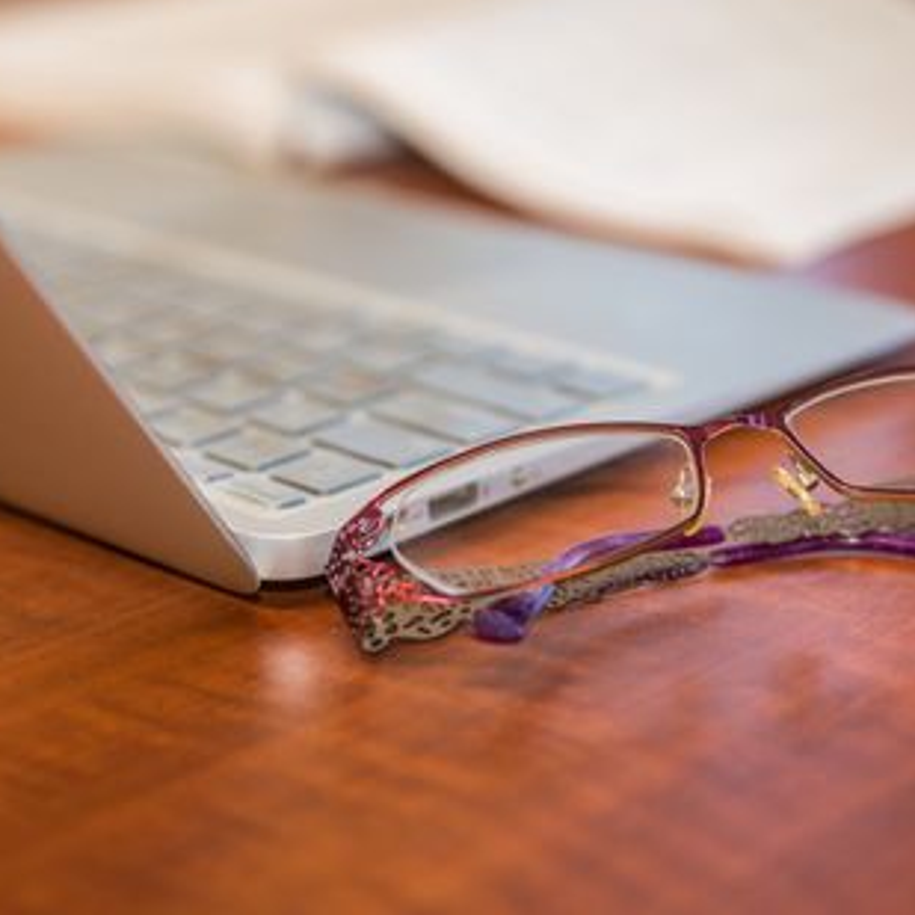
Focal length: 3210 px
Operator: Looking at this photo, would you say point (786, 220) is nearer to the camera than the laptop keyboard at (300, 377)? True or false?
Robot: false
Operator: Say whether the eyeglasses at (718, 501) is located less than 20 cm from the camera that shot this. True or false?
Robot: false
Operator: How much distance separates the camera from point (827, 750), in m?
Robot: Somewhere near 0.509 m.
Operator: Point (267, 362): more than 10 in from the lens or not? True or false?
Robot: true
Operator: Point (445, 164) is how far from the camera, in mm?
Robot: Point (445, 164) sits about 887 mm away.
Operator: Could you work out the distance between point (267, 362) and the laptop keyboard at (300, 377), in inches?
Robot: 0.6 in or so.
